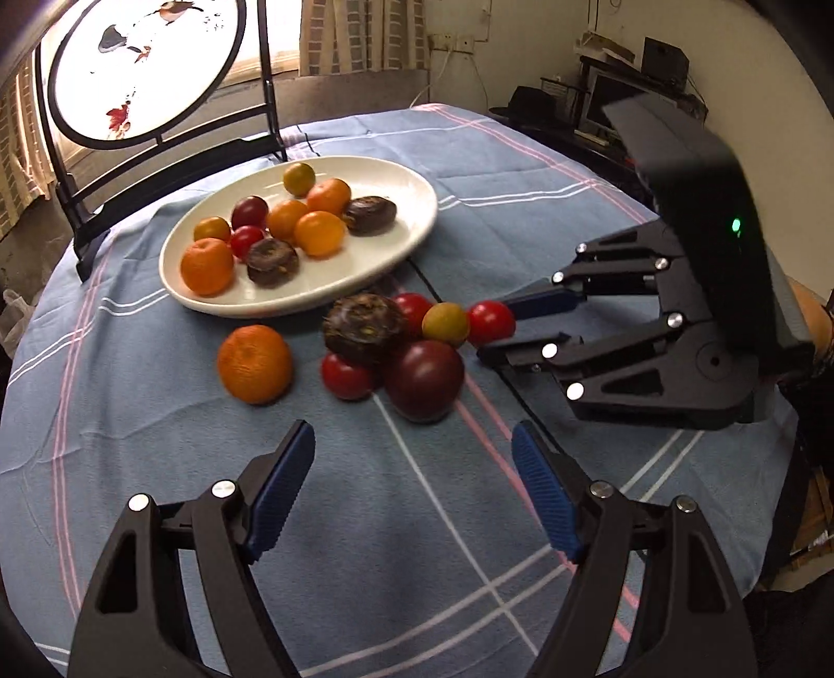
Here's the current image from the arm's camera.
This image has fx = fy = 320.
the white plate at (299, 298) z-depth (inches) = 6.8
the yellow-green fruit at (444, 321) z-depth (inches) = 6.4
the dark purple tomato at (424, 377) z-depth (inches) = 5.8
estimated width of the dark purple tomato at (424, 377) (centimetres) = 4.0
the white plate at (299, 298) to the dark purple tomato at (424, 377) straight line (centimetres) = 8.5
